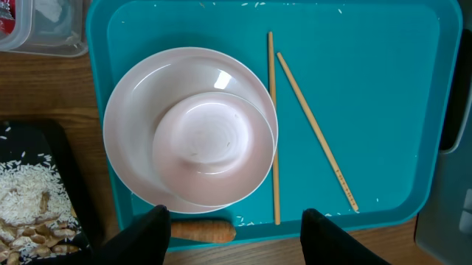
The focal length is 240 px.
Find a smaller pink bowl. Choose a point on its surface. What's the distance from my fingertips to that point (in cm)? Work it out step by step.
Where the fingertips would meet: at (234, 217), depth ≈ 9.5 cm
Smaller pink bowl: at (210, 148), depth ≈ 28.1 cm
Forward = object depth - fingertip depth = 28.1 - 9.5 = 18.6 cm
Right of the fingertips ≈ -3.0 cm
Down from the fingertips ≈ -1.6 cm
Total distance = sqrt(forward^2 + right^2 + down^2) = sqrt(18.6^2 + (-3.0)^2 + (-1.6)^2) = 18.9 cm
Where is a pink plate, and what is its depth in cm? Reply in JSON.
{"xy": [129, 132], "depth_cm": 25.6}
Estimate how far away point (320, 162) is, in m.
0.31
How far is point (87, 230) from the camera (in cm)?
26.0
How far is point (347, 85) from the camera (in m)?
0.29
